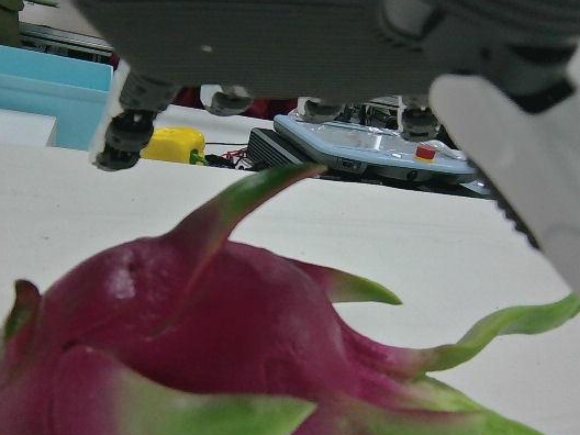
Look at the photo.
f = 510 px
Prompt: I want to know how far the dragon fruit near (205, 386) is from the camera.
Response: 132 mm.

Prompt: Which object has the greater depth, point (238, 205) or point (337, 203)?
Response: Point (337, 203).

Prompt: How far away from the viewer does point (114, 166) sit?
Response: 160 mm.

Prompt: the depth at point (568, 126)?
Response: 76 mm.

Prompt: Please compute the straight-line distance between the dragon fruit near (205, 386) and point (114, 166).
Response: 75 mm.

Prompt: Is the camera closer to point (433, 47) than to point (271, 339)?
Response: Yes.

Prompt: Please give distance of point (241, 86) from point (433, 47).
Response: 39 mm.

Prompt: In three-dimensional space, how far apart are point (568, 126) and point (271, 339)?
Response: 94 mm.

